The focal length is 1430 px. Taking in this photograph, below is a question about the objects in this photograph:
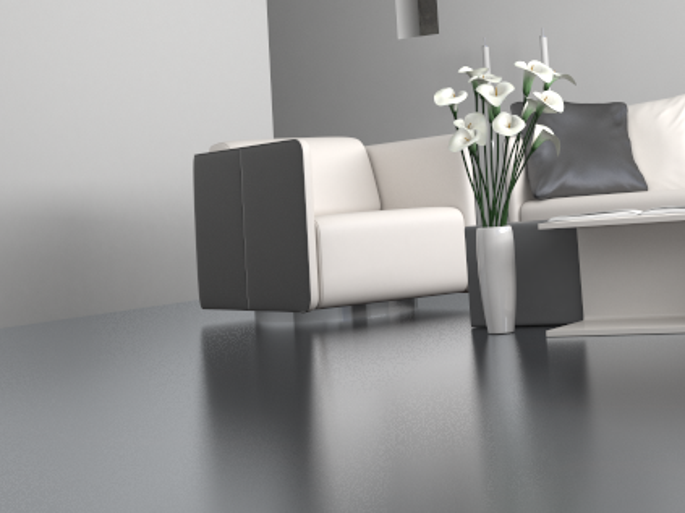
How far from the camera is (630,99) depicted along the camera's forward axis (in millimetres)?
8348

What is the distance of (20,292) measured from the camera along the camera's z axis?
21.5ft

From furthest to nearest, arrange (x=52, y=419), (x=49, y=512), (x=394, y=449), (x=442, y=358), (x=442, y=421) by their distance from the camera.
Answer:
(x=442, y=358) → (x=52, y=419) → (x=442, y=421) → (x=394, y=449) → (x=49, y=512)

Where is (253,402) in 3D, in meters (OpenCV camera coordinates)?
(-0.18, 0.30, 3.16)

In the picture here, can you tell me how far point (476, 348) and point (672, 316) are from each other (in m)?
0.65

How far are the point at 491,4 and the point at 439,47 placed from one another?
1.51ft

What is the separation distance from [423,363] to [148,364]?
936 millimetres

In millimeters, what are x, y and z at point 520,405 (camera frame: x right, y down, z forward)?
(339, 279, 2760)

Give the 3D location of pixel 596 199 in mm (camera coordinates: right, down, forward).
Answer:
(1051, -227, 5887)

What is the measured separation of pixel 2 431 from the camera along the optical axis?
3.05m

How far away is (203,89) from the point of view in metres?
7.59

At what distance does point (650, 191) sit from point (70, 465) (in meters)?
3.73

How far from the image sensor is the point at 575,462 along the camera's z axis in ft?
7.01

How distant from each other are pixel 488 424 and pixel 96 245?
181 inches

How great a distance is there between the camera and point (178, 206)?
292 inches

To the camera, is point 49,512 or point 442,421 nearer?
point 49,512

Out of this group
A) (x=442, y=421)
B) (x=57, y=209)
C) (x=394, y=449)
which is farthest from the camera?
(x=57, y=209)

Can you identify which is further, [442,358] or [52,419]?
[442,358]

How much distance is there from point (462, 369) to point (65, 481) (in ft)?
4.17

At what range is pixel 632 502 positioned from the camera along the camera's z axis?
1829mm

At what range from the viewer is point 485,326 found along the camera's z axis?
4.51 meters

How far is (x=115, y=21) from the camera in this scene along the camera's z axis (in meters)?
7.05

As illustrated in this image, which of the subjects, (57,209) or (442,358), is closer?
(442,358)
